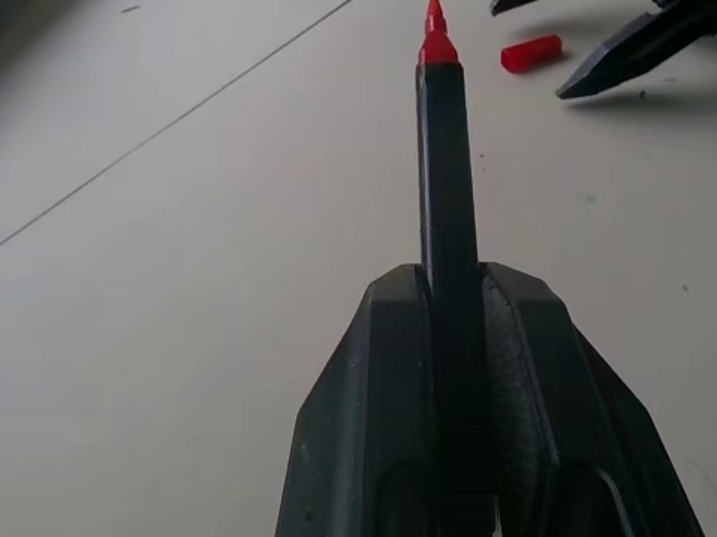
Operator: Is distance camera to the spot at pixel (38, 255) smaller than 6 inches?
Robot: No
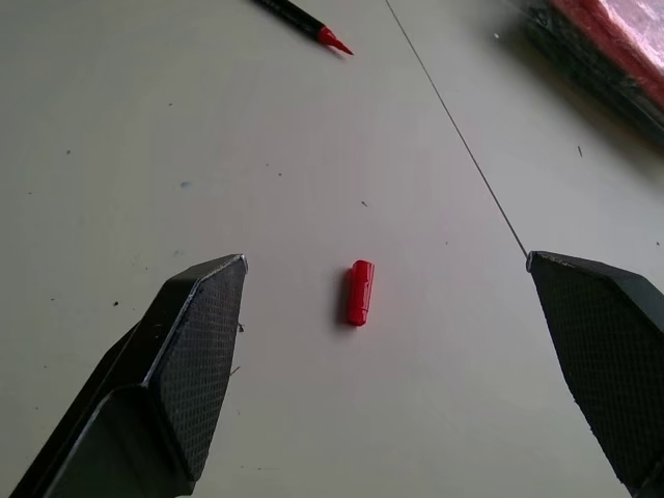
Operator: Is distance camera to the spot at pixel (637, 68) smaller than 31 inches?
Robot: Yes
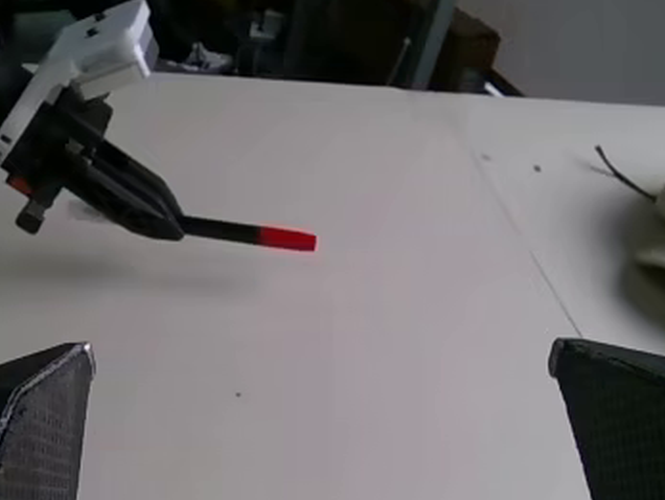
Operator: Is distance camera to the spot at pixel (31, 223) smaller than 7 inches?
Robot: No
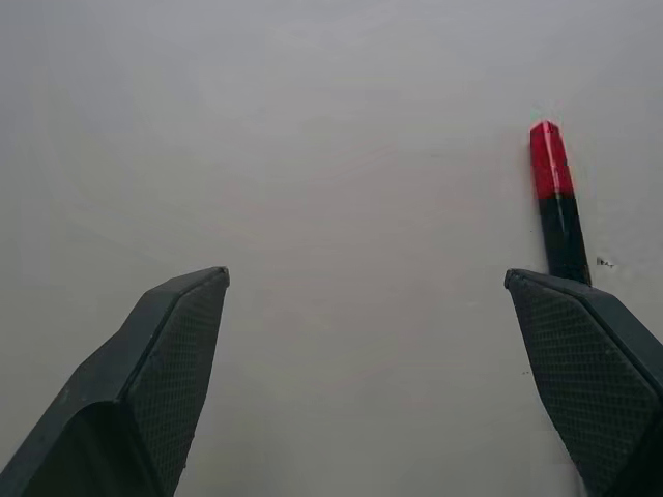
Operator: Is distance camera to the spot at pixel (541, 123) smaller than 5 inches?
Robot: No
